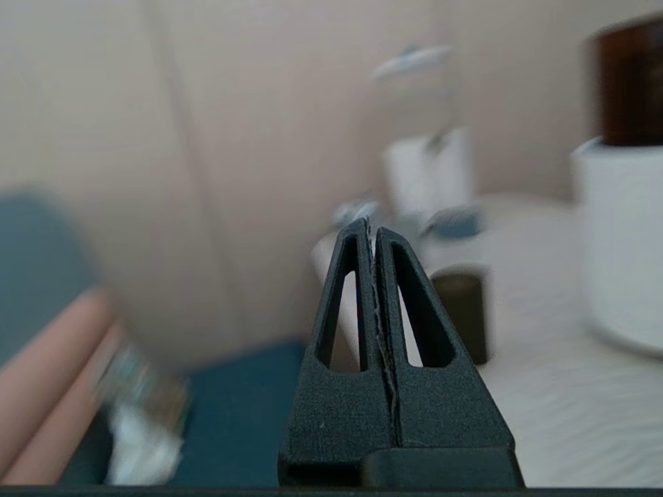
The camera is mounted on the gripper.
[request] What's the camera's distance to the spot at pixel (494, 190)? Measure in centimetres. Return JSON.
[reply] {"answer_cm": 153.9}
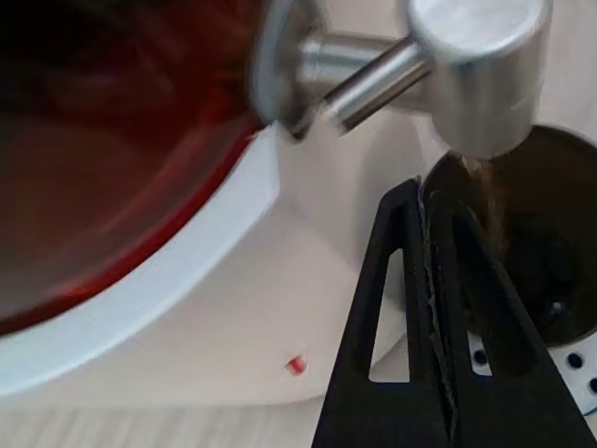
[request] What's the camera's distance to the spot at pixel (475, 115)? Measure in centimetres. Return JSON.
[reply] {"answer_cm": 11.4}
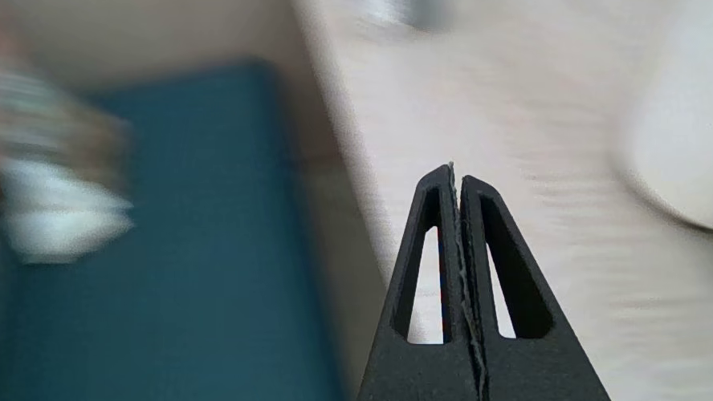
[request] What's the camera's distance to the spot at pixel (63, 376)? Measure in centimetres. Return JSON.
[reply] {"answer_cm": 82.0}
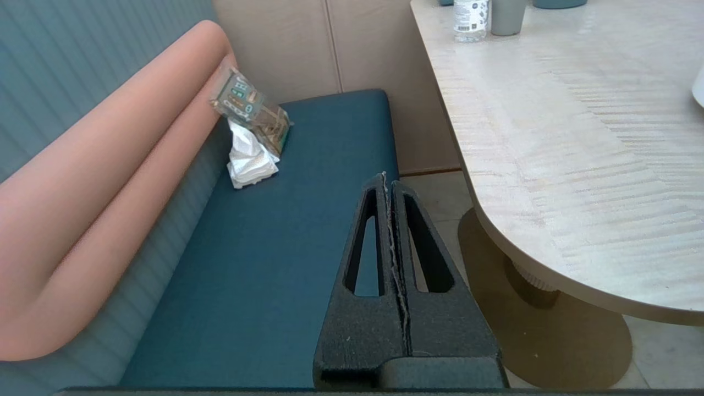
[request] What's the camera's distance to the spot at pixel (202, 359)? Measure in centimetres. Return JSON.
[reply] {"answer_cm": 61.4}
